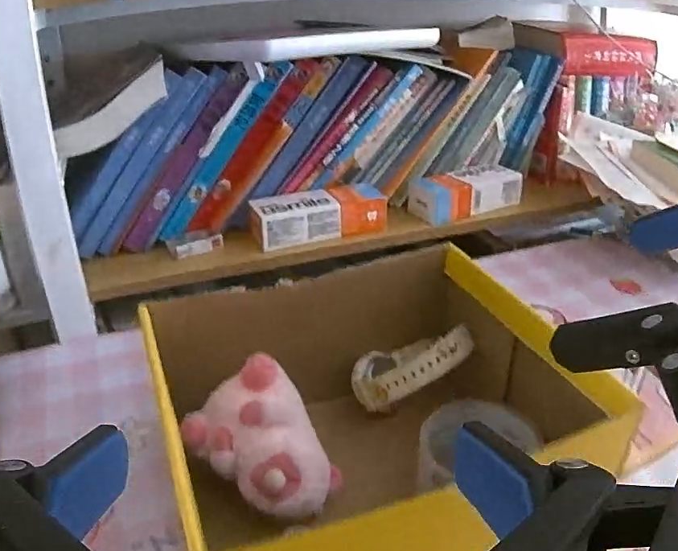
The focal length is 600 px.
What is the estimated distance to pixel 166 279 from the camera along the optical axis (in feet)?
1.94

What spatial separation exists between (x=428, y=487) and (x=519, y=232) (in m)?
0.45

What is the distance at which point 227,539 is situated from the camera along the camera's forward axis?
13.67 inches

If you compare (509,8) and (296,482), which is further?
(509,8)

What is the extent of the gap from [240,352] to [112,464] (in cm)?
30.6

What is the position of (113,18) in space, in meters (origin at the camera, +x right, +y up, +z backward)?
(-0.280, 0.329, -0.676)

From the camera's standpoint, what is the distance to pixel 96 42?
0.68 m

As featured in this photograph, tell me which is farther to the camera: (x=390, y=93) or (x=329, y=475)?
(x=390, y=93)

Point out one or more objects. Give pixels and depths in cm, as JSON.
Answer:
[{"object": "white watch", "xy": [406, 368], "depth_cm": 41.0}, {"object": "pink plush pig", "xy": [265, 439], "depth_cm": 35.1}]

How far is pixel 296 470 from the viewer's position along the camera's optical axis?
1.119 ft

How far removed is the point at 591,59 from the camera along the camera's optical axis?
787mm

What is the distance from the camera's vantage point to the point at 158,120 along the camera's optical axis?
1.921 ft

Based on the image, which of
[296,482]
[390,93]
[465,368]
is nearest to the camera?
[296,482]

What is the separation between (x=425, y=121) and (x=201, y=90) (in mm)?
271

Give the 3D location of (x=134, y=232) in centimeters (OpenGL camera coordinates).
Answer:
(-22.0, 4.7, -62.1)

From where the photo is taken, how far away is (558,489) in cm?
8.8

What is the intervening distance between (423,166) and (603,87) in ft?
1.20

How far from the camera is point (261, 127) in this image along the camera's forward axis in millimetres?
627
